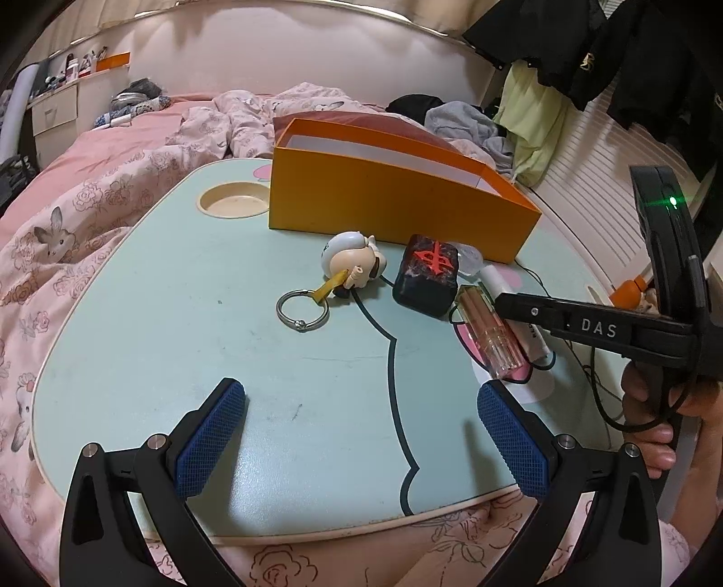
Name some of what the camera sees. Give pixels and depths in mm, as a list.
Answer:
- table (181, 339): 124 mm
- orange box (393, 202): 197 mm
- lip gloss (490, 333): 158 mm
- block (427, 275): 162 mm
- keychain (348, 266): 157 mm

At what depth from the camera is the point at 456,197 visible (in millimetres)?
194

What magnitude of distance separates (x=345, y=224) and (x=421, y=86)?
51.05 inches

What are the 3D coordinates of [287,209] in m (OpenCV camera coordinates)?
(-0.054, -0.069, 0.194)

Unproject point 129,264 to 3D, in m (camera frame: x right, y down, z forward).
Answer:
(-0.163, -0.027, 0.146)

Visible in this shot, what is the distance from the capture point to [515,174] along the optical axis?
0.802 metres

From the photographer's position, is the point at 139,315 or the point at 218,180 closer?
the point at 139,315

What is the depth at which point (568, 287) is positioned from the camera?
27.0cm

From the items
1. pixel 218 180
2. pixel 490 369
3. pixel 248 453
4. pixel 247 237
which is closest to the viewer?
pixel 248 453

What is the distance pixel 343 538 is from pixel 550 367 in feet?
0.580

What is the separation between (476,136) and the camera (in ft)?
3.064

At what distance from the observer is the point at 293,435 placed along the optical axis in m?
0.108

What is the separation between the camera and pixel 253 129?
52.4 centimetres

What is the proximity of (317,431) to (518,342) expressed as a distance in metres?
0.135

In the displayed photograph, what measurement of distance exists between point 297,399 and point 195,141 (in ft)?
1.900

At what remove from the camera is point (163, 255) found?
15.9 cm

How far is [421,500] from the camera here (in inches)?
3.80

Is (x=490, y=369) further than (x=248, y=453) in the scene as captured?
Yes
